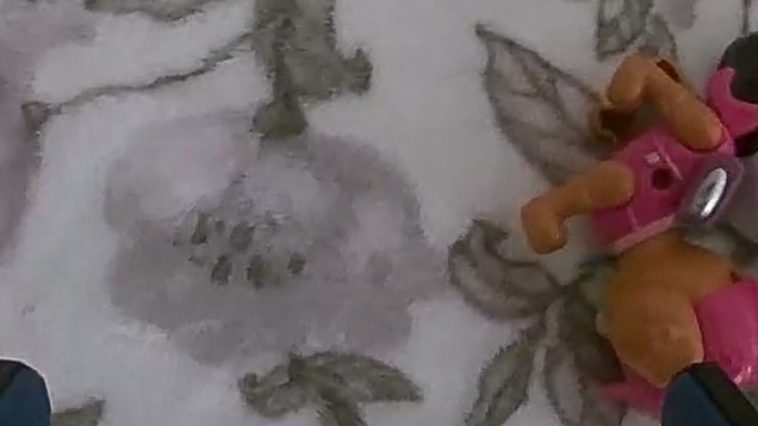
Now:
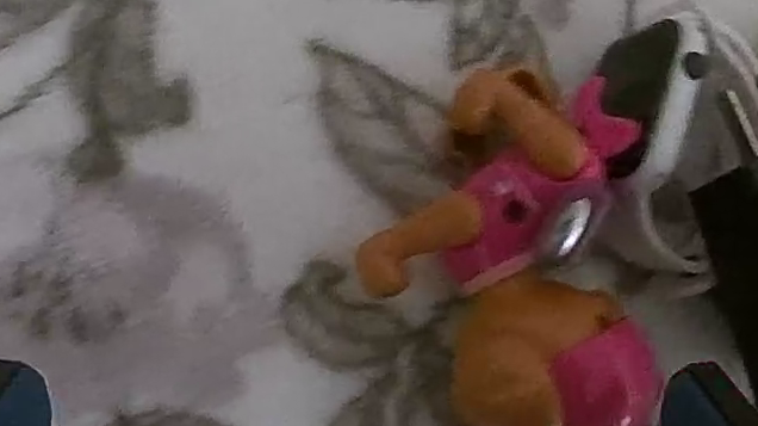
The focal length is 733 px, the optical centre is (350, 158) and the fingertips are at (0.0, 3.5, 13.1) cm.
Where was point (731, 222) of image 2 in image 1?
out of view
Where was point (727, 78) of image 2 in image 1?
out of view
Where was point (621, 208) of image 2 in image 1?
[748, 181]
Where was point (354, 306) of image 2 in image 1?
[513, 262]
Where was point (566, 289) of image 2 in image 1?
[701, 250]
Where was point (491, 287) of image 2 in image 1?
[637, 246]
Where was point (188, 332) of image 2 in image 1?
[362, 281]
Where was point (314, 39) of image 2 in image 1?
[478, 24]
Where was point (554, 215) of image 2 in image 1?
[697, 182]
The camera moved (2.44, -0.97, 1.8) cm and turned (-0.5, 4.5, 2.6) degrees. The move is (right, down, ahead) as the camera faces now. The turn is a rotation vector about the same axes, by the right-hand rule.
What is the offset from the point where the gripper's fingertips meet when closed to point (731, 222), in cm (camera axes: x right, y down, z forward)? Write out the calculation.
Match in image 1: out of view, so can't triangulate
Depth ≈ 13.0 cm
Right of the camera ≈ 7.5 cm
Down from the camera ≈ 1.3 cm
From the fingertips = (right, down, depth) - fingertips = (7.5, 1.3, 13.0) - (0.0, 3.5, 13.1) = (7.5, -2.2, -0.1) cm
Is that point where the fingertips would close? no
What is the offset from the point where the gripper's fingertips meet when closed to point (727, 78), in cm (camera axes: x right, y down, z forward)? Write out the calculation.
Match in image 1: out of view, so can't triangulate
Depth ≈ 14.2 cm
Right of the camera ≈ 8.1 cm
Down from the camera ≈ -1.7 cm
From the fingertips = (right, down, depth) - fingertips = (8.1, -1.7, 14.2) - (0.0, 3.5, 13.1) = (8.1, -5.2, 1.1) cm
Is that point where the fingertips would close? no
